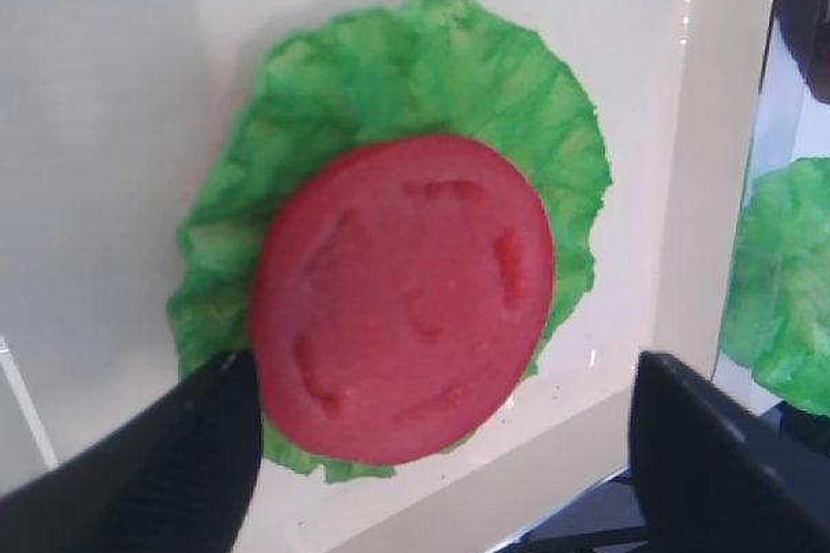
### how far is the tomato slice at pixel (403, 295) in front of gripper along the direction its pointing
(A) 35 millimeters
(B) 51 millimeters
(A)

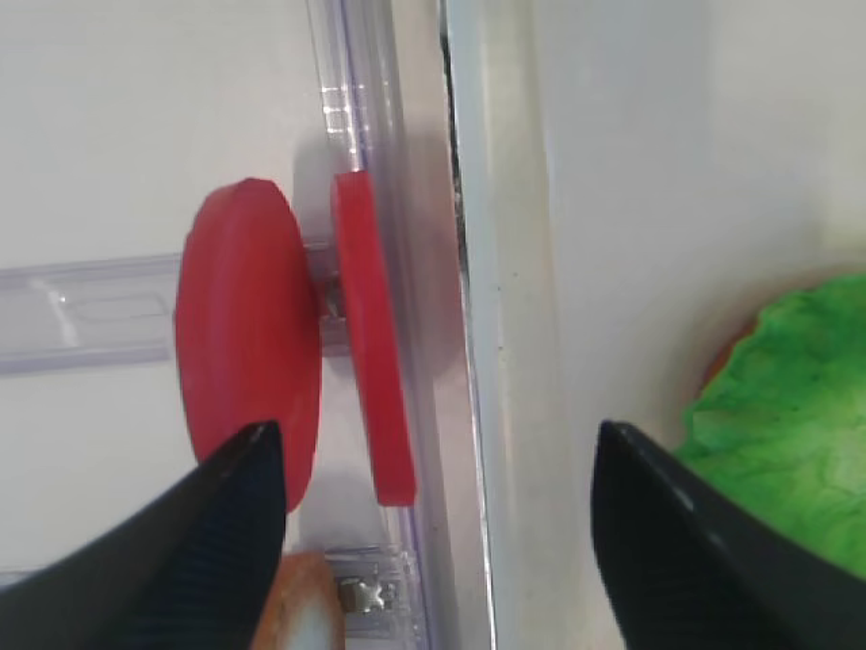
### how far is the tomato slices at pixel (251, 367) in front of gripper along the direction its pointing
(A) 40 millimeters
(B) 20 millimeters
(B)

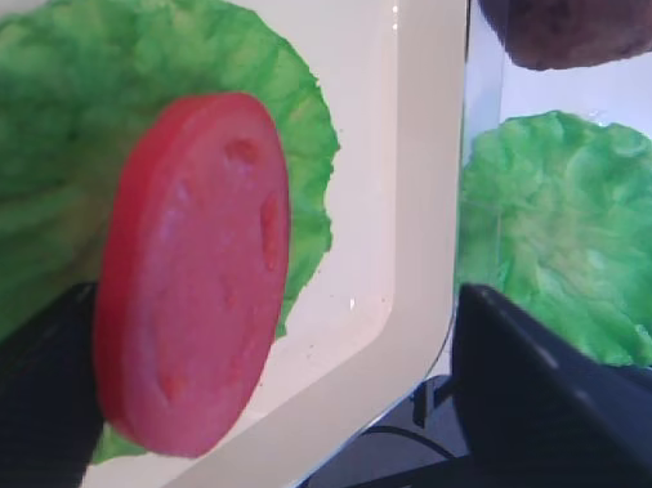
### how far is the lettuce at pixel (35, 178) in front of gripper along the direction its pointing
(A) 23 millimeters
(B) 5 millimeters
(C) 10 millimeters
(A)

